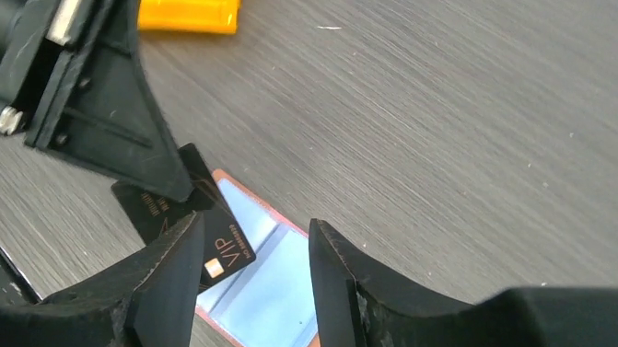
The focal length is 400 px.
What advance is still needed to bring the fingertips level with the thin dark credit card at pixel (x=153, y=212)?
5 centimeters.
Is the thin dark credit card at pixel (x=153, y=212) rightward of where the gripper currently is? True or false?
False.
